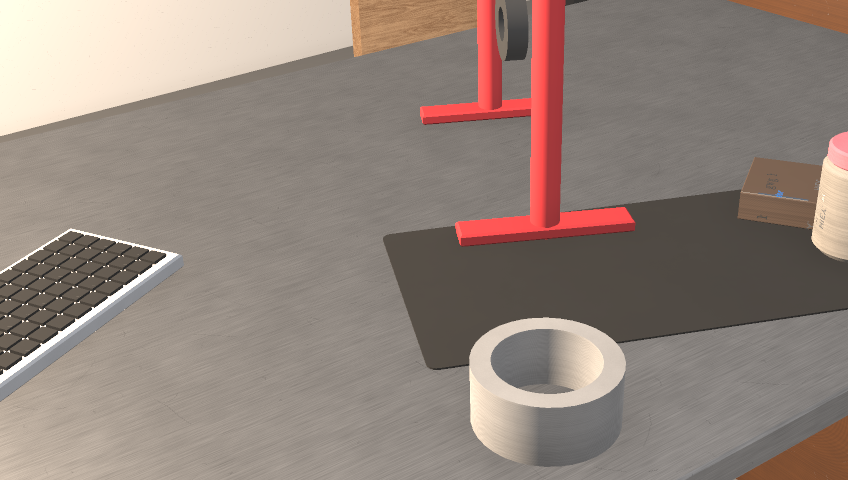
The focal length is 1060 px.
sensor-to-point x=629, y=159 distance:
1110 millimeters
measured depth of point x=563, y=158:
1119 millimeters
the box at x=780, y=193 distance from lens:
964 millimeters
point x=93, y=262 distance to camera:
930 millimeters
